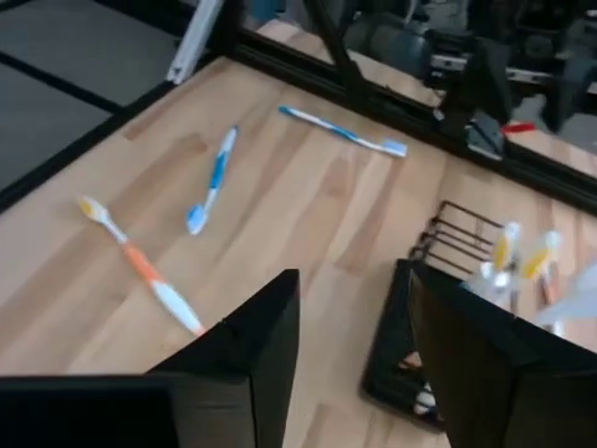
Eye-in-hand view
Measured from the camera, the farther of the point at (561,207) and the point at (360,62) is the point at (360,62).
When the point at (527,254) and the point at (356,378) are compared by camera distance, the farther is the point at (527,254).
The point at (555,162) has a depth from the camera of 58 cm.
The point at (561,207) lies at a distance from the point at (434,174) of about 19 cm.
